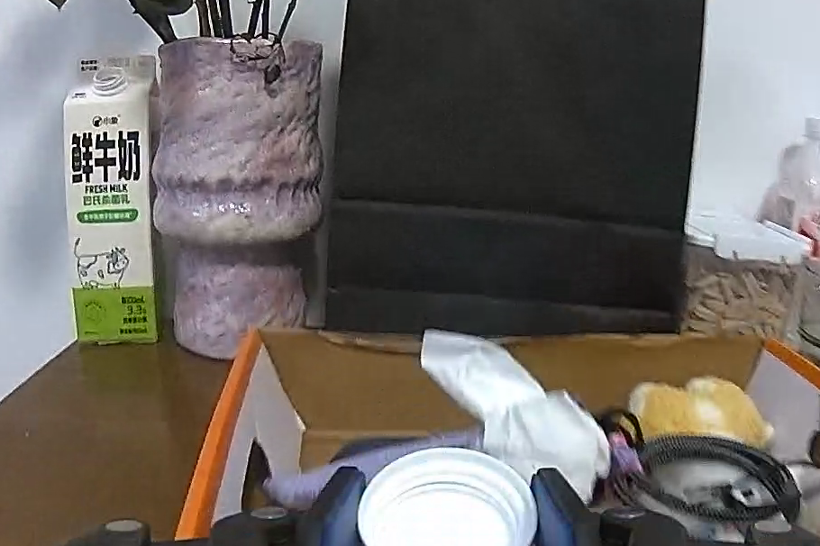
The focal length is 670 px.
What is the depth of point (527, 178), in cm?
47.1
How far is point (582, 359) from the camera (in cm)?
40.6
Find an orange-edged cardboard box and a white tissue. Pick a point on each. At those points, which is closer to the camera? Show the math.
Orange-edged cardboard box: pixel (303, 392), depth ≈ 39.0 cm
White tissue: pixel (533, 429), depth ≈ 22.3 cm
Compare the depths: 22.3 < 39.0
Closer to the camera: white tissue
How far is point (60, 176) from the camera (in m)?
0.577
